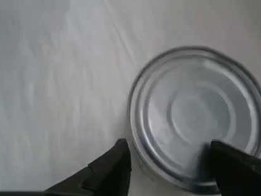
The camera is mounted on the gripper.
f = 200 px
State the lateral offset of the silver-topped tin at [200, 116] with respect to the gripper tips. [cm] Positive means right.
1.6
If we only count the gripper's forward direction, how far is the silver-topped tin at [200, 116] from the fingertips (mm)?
14
